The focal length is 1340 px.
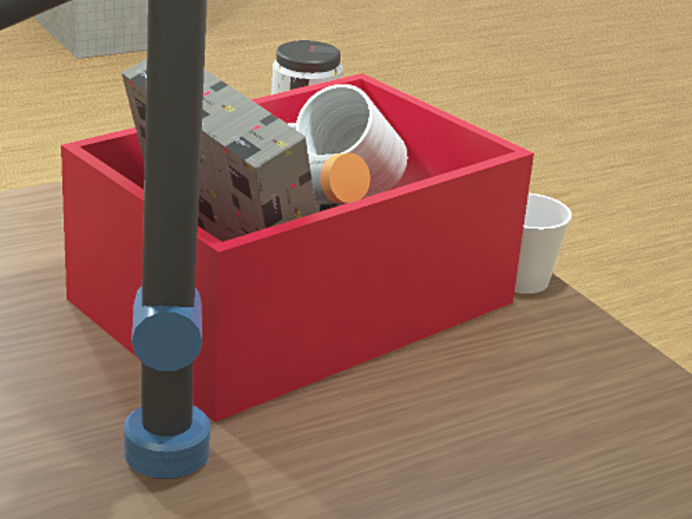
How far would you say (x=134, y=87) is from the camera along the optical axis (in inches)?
48.20

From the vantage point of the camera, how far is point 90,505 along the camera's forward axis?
1072 millimetres

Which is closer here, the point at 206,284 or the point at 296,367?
the point at 206,284

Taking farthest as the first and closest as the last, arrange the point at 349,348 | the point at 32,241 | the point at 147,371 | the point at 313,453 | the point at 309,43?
the point at 309,43 > the point at 32,241 > the point at 349,348 > the point at 313,453 > the point at 147,371

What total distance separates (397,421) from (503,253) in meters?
0.245

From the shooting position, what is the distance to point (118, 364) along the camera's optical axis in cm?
125.5

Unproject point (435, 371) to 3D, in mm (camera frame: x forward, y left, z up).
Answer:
(1281, -85, -107)

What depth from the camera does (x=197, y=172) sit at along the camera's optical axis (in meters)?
1.006

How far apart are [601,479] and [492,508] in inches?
4.28

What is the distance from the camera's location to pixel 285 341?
120.2 cm

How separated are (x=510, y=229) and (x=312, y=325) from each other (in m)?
0.255

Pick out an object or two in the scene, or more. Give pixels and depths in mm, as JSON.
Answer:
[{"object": "mug", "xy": [345, 125], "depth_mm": 1388}]

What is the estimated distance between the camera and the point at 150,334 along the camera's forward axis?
1.044 m

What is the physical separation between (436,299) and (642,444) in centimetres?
24.7

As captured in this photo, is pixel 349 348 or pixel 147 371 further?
pixel 349 348

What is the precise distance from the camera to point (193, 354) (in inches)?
41.62

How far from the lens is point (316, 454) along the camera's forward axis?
3.781 ft

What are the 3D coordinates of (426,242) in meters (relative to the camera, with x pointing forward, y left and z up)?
(1.276, -0.077, 0.016)
